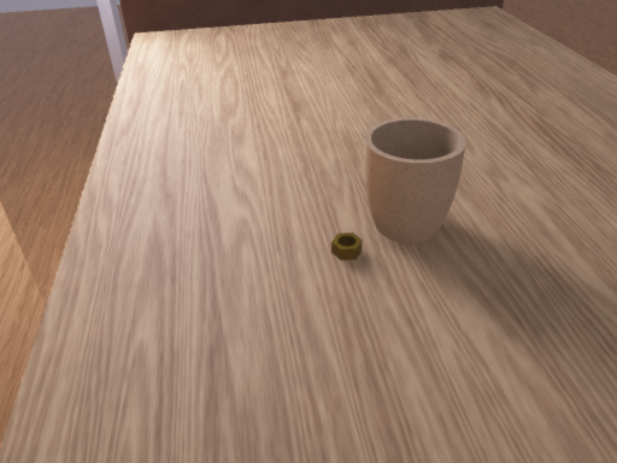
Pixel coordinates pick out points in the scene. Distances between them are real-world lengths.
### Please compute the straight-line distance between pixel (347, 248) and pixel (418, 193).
approx. 62 mm

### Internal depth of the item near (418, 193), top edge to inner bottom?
approx. 71 mm

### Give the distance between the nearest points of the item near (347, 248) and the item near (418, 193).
approx. 20 mm

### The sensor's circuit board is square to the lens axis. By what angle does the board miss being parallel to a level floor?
approx. 54°

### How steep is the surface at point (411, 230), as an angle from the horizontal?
approx. 74°

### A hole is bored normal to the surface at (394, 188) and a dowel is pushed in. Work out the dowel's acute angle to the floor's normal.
approx. 87°

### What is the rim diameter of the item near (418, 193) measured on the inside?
approx. 60 mm

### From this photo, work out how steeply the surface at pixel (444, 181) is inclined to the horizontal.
approx. 88°

